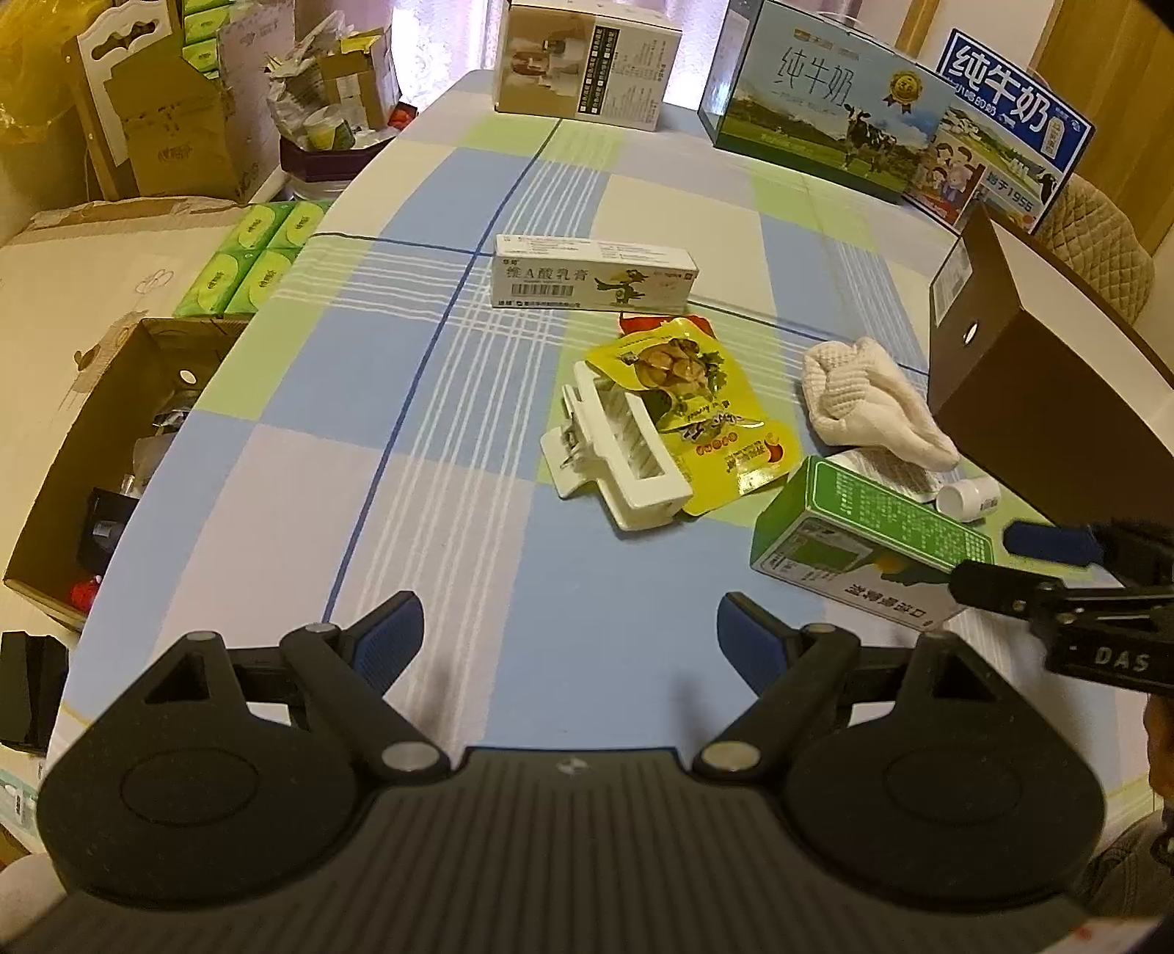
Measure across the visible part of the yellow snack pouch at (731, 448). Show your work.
True span: about 4.3 cm
Opposite edges: (719, 415), (748, 493)
Span in pixels = sqrt((748 - 719)^2 + (493 - 415)^2) = 83 px
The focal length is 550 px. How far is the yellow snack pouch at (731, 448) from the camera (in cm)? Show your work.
Distance = focal length * true span / span in pixels = 550 * 4.3 / 83 = 28.5 cm
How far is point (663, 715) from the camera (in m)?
0.203
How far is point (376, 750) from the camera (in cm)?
6.0
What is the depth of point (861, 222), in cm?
51.3
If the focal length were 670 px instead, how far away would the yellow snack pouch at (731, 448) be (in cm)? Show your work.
Distance = focal length * true span / span in pixels = 670 * 4.3 / 83 = 34.7 cm
